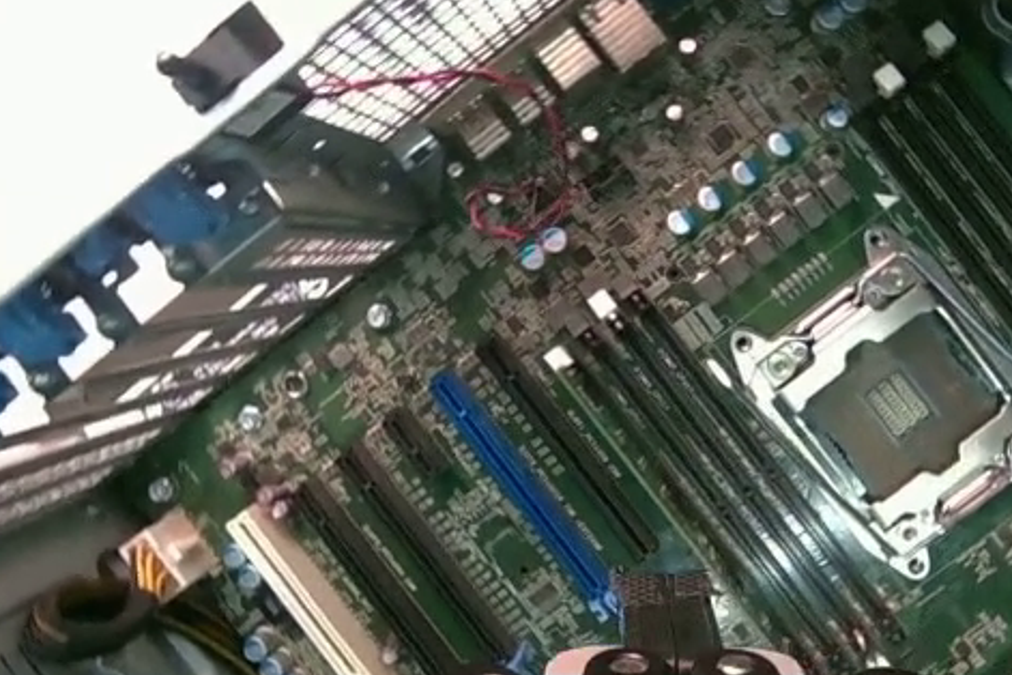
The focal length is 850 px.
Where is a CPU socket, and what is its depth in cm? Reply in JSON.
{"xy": [894, 392], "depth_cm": 28.3}
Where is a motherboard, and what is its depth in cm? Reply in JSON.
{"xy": [828, 351], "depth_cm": 27.8}
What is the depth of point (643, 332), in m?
0.29
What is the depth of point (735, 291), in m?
0.29
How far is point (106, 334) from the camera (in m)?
0.18
